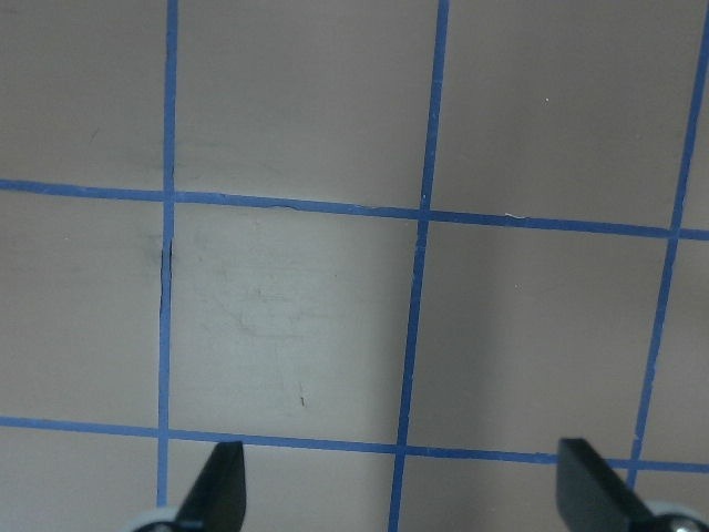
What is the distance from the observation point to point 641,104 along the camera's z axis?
1.538 ft

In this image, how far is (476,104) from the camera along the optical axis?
468 millimetres

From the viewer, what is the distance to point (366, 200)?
48.1 centimetres

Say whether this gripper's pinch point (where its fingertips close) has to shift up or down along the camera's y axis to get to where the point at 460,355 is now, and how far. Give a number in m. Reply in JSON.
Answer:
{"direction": "down", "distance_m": 0.030}

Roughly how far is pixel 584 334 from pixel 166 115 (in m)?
0.447

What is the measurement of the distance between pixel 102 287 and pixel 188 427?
0.162 meters

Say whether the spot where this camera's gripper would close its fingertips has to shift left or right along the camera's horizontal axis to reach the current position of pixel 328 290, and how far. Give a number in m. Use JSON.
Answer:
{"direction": "left", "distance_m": 0.042}

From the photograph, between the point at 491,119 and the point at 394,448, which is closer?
the point at 491,119

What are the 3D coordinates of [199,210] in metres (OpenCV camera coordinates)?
(-0.150, -0.052, 0.481)

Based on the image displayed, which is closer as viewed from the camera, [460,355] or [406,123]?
[406,123]

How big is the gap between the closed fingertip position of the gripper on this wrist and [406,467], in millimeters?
392

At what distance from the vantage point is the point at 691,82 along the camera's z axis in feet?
1.529

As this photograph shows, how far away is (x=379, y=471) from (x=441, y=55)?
0.407 meters

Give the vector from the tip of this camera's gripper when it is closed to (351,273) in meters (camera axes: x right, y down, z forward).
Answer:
(-0.019, -0.051, 0.331)

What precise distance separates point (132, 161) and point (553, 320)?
0.427 meters

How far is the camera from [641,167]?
478mm

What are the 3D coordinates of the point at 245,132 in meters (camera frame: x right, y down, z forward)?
(-0.105, -0.122, 0.470)

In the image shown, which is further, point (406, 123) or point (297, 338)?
point (297, 338)

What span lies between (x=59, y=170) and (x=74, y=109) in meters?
0.058

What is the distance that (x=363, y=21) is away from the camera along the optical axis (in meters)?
0.456

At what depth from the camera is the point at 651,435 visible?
518 millimetres

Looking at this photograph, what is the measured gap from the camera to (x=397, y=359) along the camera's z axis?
19.86 inches

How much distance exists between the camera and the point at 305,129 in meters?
0.470

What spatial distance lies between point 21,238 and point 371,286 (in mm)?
335

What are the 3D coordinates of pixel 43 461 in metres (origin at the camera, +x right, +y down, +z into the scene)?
(-0.321, 0.200, 0.518)
